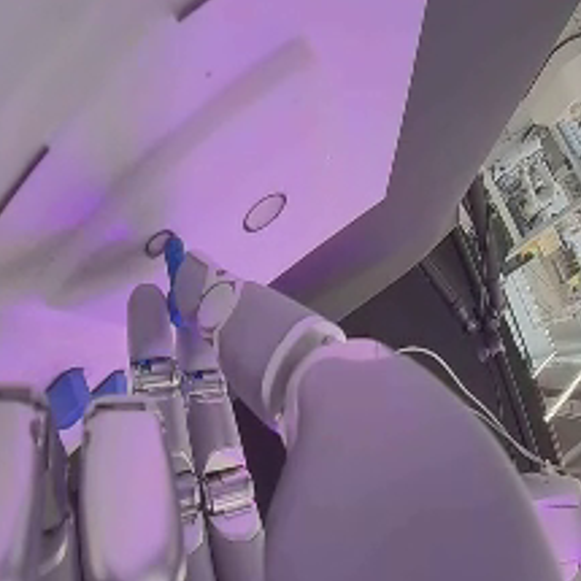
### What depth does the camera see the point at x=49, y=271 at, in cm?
The point at x=49, y=271 sits about 11 cm away.

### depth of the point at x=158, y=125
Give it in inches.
4 in from the camera.

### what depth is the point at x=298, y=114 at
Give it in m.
Maybe 0.13 m.

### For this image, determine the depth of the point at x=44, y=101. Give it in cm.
Somewhere near 5 cm.

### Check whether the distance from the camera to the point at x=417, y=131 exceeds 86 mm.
yes

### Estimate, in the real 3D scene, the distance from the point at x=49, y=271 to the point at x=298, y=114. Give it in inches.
Looks like 4 in.

